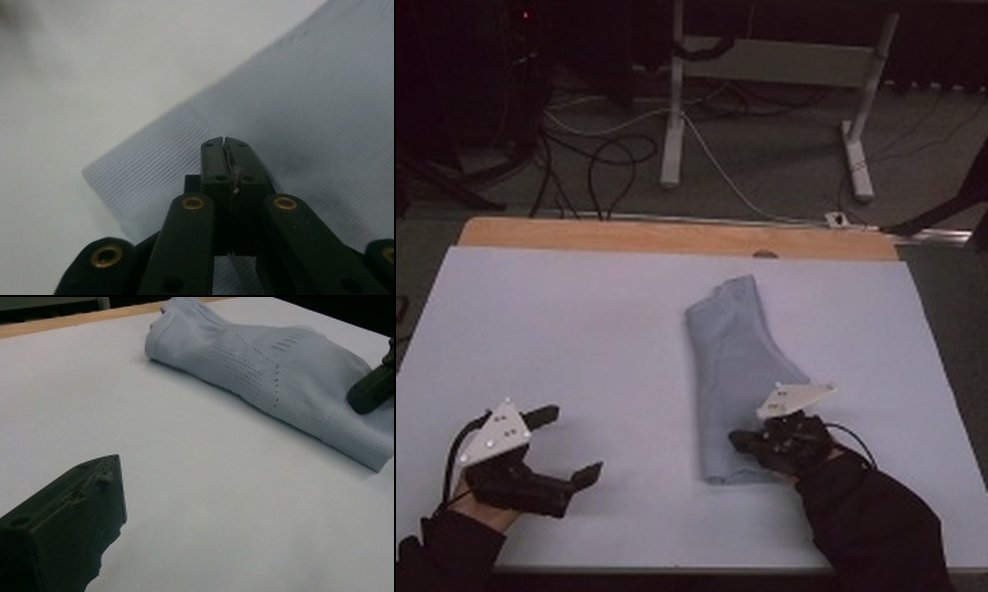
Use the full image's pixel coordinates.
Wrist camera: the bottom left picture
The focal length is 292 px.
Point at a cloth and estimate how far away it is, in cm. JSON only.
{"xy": [271, 369], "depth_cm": 26.9}
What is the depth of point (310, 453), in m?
0.248
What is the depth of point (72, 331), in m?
0.374
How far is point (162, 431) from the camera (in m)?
0.246
